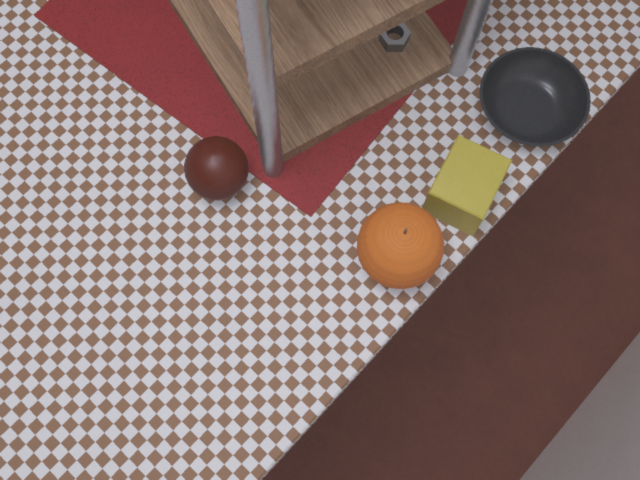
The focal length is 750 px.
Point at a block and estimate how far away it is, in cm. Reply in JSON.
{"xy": [466, 185], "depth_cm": 64.4}
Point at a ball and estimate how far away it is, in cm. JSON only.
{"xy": [216, 168], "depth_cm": 63.8}
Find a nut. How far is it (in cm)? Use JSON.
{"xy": [395, 44], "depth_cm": 70.3}
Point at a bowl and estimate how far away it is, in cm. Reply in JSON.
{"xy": [535, 96], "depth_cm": 72.0}
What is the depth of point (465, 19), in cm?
64.6
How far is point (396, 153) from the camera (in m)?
0.705
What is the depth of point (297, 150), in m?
0.693
